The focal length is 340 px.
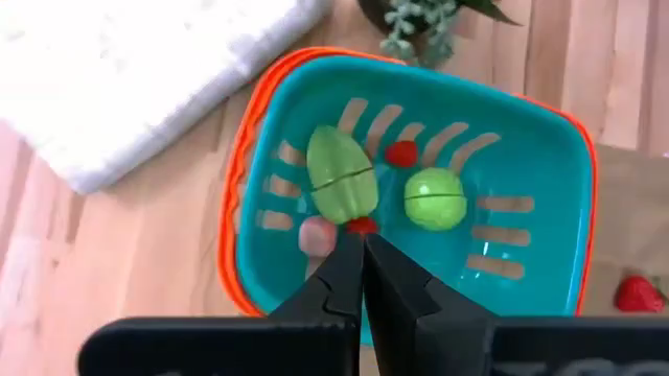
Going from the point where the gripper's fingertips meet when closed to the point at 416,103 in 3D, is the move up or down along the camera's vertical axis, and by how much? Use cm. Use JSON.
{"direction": "up", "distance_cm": 7.9}

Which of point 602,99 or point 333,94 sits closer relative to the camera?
point 333,94

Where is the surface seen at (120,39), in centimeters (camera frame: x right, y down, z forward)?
(-15.8, -11.1, 24.6)

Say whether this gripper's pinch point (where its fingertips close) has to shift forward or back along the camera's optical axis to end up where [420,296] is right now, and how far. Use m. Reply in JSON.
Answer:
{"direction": "back", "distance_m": 0.044}

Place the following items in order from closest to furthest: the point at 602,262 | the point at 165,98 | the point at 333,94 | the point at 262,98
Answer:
1. the point at 262,98
2. the point at 333,94
3. the point at 165,98
4. the point at 602,262

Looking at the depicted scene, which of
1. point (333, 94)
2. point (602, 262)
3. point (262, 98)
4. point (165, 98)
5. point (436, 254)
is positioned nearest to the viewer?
point (262, 98)

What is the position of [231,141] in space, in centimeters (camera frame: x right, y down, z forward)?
(-8.6, -4.1, 27.7)

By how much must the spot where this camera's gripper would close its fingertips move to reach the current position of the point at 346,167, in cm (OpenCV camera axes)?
(-0.3, -3.6, 14.0)

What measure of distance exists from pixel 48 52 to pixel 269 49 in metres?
0.155

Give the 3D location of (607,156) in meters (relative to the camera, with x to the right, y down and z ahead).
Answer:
(0.264, -0.034, 0.327)

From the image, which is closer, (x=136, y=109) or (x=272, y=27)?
(x=136, y=109)

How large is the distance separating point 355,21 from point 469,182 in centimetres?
17.5

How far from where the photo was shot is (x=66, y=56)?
0.239 metres

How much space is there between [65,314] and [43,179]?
103 millimetres

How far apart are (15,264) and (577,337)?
1.108 feet

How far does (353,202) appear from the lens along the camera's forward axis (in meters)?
0.248

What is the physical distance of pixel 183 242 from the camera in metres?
0.265

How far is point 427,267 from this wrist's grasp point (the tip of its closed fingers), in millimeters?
198

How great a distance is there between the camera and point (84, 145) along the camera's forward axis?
0.778 ft

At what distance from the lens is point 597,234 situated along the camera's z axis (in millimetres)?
318

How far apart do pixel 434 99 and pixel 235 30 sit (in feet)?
0.527

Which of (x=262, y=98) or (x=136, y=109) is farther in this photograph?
(x=136, y=109)

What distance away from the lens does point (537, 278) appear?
0.242 m

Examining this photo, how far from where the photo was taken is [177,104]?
248mm

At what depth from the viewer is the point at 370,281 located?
3.50 inches

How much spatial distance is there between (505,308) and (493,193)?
0.096 meters

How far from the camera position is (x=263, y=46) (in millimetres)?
263
